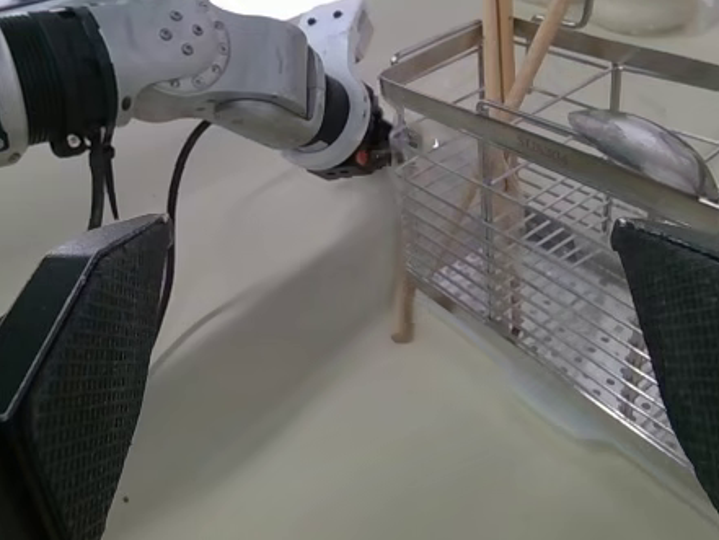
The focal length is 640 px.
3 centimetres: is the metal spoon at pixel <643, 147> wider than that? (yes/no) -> No
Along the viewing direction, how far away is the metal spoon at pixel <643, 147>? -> 20.0 centimetres, roughly.
